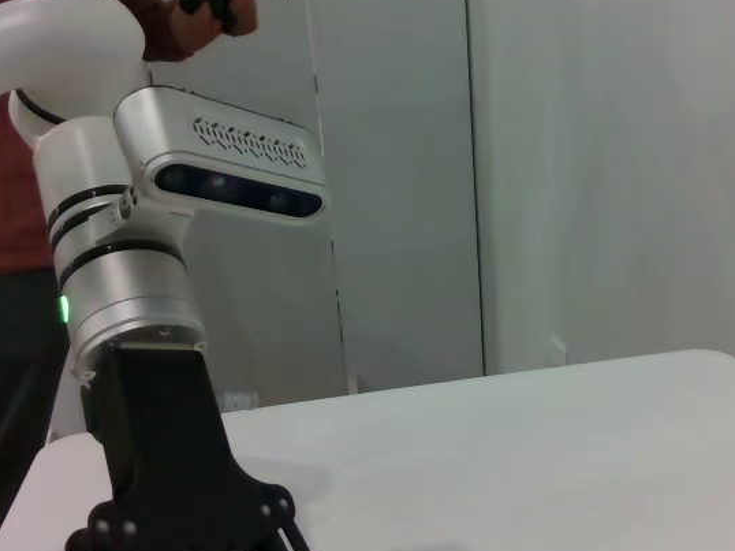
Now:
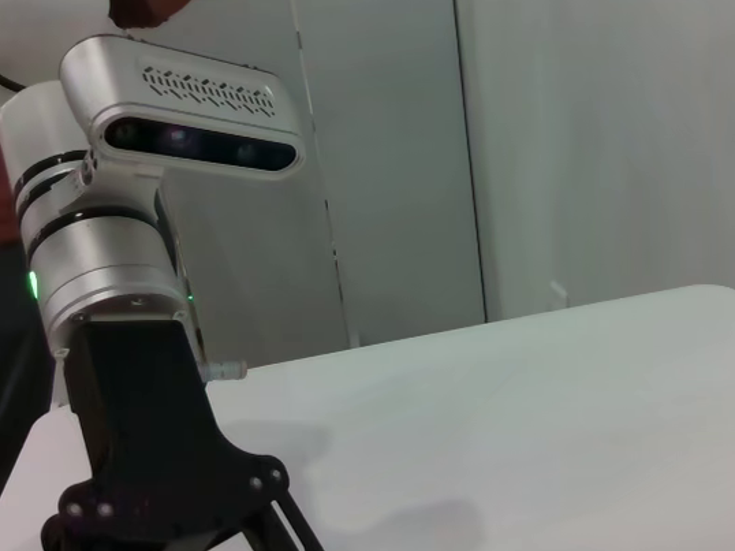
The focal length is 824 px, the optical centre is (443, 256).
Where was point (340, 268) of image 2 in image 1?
[342, 309]
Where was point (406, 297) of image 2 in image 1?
[405, 342]
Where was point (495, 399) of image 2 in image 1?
[492, 450]
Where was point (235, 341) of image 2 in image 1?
[233, 376]
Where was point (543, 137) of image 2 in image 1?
[549, 193]
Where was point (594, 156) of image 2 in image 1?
[599, 215]
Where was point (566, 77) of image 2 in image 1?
[575, 137]
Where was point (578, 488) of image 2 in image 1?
[570, 543]
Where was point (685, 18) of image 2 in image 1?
[693, 90]
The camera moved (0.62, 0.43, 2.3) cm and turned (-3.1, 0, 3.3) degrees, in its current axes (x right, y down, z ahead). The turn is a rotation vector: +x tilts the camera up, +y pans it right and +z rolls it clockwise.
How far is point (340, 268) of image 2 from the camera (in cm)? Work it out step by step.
Match in image 1: (342, 309)
Lens distortion: small
Without the rotation = (342, 309) rotated by (3.1, 0, -3.3) degrees = (344, 270)
Disparity in x = 344 - 340 = 4 px, too small to triangulate
Estimated depth: about 197.5 cm
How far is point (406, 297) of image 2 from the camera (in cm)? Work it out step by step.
Match in image 1: (405, 342)
Lens distortion: small
Without the rotation = (405, 342) rotated by (3.1, 0, -3.3) degrees = (409, 299)
Disparity in x = 409 - 406 = 3 px, too small to triangulate
Estimated depth: about 202.6 cm
